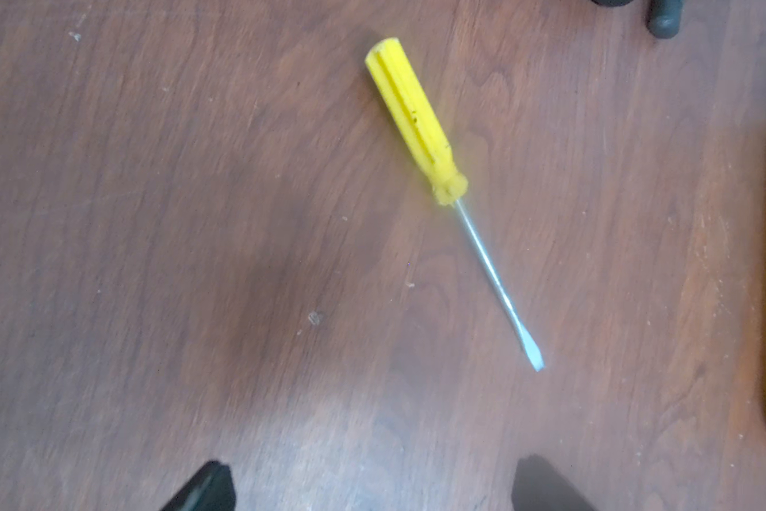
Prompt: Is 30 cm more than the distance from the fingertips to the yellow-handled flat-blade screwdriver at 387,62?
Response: yes

